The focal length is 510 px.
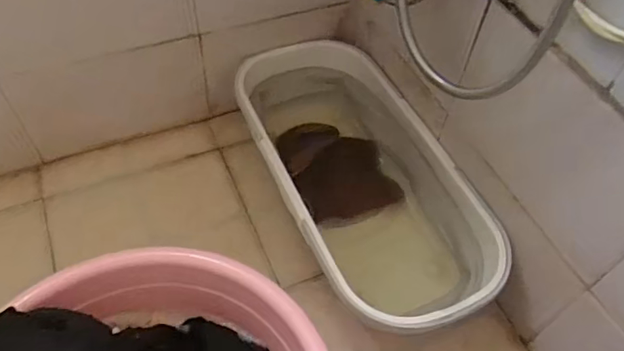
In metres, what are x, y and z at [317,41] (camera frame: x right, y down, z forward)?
(0.010, -0.230, 0.875)

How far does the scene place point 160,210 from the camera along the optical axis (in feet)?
2.77

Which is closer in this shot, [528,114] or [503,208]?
[528,114]

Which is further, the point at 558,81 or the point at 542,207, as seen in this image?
the point at 542,207

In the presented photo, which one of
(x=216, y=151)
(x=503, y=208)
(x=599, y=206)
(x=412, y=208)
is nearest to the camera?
(x=599, y=206)

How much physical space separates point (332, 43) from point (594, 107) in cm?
45.8

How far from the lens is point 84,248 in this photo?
799mm

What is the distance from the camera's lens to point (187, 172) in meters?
0.89

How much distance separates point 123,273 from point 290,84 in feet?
1.44

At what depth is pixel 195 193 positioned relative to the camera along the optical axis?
86.2cm

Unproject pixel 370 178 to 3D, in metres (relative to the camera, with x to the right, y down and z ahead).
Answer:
(0.100, 0.004, 0.882)

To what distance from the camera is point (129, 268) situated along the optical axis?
60.8 centimetres

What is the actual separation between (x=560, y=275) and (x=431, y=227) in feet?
0.70

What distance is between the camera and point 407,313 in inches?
28.52

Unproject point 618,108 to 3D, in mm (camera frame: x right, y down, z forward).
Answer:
(301, -66, 498)

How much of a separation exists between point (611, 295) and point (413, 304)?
25.5 centimetres

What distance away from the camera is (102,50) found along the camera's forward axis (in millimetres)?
793

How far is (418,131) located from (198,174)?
37.7 cm

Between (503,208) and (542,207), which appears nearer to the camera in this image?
(542,207)

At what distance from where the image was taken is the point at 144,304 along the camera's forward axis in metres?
0.65

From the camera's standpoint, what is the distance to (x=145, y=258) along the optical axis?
2.017 feet

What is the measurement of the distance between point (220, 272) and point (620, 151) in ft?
1.49

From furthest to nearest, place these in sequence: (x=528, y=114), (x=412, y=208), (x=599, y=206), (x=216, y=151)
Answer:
(x=216, y=151)
(x=412, y=208)
(x=528, y=114)
(x=599, y=206)
